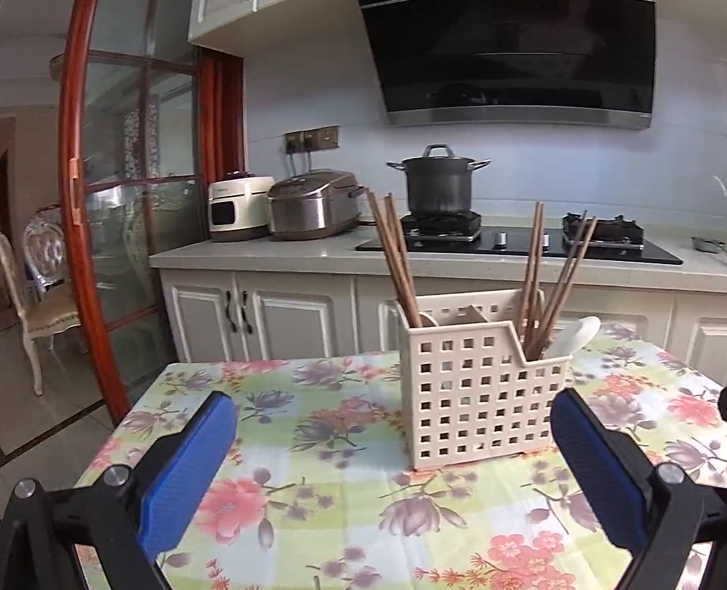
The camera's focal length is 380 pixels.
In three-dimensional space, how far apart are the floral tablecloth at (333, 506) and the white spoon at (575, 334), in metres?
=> 0.259
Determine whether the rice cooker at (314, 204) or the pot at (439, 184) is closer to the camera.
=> pot
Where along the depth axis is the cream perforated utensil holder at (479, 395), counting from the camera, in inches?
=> 11.9
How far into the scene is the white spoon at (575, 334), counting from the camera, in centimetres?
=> 30.0
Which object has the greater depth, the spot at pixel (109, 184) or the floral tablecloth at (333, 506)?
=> spot at pixel (109, 184)
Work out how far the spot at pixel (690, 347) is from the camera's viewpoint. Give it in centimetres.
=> 62.0
